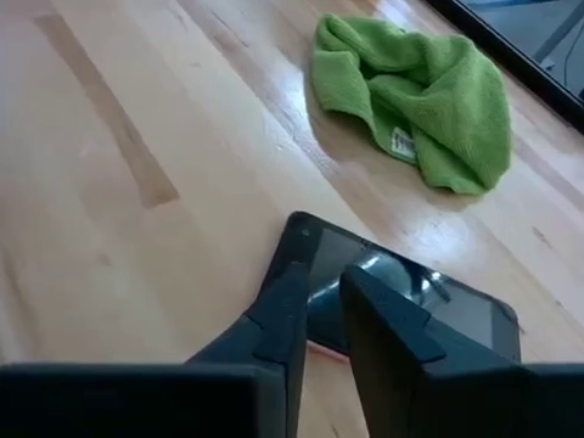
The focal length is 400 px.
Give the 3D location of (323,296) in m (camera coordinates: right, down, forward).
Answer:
(0.016, 0.040, 0.204)

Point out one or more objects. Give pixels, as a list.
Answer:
- black phone (408, 292)

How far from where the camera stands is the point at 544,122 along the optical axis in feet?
1.352

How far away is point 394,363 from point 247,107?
9.60 inches

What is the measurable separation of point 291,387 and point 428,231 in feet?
0.729

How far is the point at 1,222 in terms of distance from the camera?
0.184 meters

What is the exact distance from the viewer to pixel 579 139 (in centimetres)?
41.5

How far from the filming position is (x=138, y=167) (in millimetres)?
225

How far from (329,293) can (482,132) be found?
0.559 ft

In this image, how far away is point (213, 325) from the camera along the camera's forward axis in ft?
0.615

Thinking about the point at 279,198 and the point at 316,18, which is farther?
the point at 316,18

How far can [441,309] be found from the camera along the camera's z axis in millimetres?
220

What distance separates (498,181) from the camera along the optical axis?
29.8 centimetres

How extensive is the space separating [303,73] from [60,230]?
0.222m

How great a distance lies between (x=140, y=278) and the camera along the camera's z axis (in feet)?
0.622

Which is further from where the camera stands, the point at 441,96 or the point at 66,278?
the point at 441,96

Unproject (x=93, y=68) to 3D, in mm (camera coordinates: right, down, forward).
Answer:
(-130, -98, 258)

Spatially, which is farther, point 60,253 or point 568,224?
point 568,224
